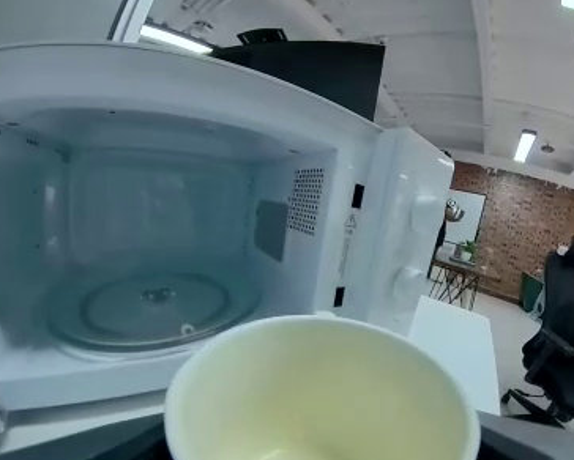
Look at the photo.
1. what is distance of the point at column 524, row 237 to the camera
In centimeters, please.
311.1 centimeters
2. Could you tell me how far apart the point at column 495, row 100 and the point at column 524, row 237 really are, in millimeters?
2597 millimeters
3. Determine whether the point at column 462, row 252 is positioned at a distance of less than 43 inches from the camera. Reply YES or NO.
NO
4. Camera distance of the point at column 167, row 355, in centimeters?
16.8 centimeters
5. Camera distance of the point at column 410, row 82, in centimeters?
301.1 centimeters
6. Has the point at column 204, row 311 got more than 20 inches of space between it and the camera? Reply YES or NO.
NO
